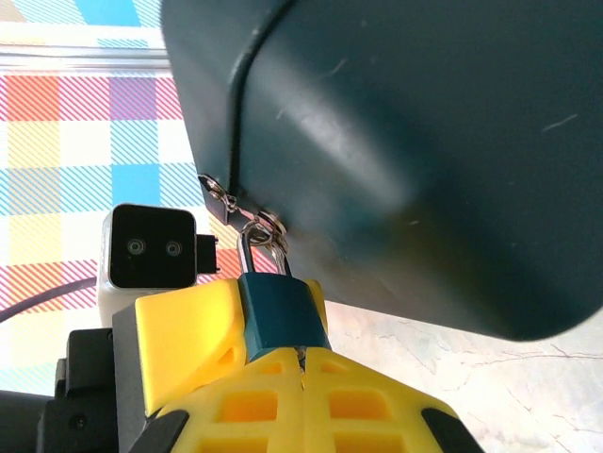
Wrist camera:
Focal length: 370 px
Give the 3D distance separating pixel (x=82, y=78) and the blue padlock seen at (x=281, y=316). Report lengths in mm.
792 millimetres
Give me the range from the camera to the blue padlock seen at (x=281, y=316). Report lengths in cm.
10.0 centimetres
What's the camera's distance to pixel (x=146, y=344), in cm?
10.4 centimetres
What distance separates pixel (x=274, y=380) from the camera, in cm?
7.3 centimetres
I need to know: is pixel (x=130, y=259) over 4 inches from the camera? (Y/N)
Y
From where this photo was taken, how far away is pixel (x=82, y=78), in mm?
705 millimetres
